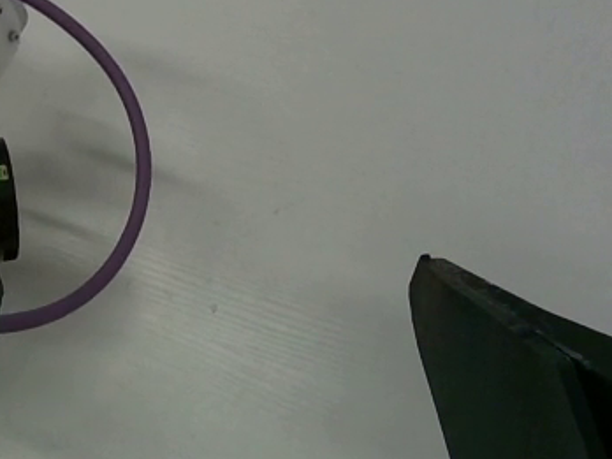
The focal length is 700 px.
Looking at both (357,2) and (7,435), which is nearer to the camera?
(7,435)

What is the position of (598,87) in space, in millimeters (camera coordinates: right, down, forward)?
(176, -87, 443)

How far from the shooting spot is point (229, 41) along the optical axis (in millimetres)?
448

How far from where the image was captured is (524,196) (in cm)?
42.0

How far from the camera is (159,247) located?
404 millimetres

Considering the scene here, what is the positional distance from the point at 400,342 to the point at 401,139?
12.1 cm

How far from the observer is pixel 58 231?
1.328 feet

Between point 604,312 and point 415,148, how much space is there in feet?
0.437

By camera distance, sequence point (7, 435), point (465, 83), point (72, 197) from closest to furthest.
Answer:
point (7, 435) → point (72, 197) → point (465, 83)

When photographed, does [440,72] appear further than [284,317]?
Yes

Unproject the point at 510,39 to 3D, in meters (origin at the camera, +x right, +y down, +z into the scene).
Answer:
(0.128, -0.121, 0.453)

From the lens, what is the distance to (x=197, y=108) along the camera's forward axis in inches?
17.02

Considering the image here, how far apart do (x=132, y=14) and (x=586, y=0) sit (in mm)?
296

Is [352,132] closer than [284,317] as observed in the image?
No

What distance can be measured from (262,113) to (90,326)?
166 millimetres

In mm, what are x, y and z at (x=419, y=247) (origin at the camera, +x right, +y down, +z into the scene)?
(63, 9, 409)

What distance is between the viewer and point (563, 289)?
15.90 inches

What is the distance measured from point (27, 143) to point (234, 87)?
0.454 feet

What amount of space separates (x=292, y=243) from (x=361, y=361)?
7.5 centimetres

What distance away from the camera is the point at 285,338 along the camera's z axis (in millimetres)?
391

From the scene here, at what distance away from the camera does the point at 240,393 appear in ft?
1.249

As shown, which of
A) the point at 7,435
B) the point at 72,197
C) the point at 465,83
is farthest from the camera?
the point at 465,83

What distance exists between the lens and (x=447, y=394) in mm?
133
